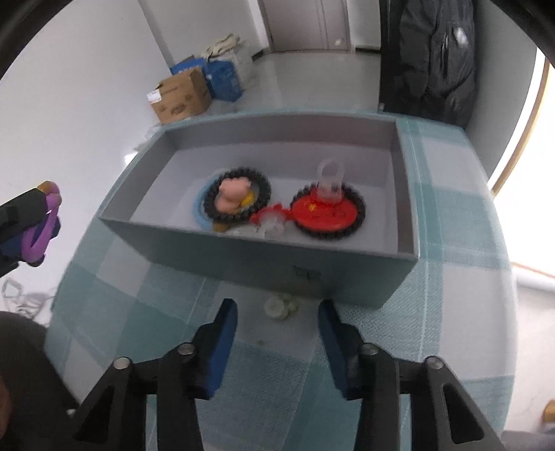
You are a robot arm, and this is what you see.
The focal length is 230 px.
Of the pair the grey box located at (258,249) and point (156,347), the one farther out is point (156,347).
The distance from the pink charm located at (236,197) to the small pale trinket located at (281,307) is 0.09 m.
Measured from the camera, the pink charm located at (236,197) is 0.17 m away.
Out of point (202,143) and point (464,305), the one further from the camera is point (202,143).
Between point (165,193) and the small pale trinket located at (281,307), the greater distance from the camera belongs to point (165,193).
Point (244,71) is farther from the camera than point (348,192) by 1.10 m.
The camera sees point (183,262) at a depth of 0.13 m.
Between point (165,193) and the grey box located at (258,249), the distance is 0.14 m.
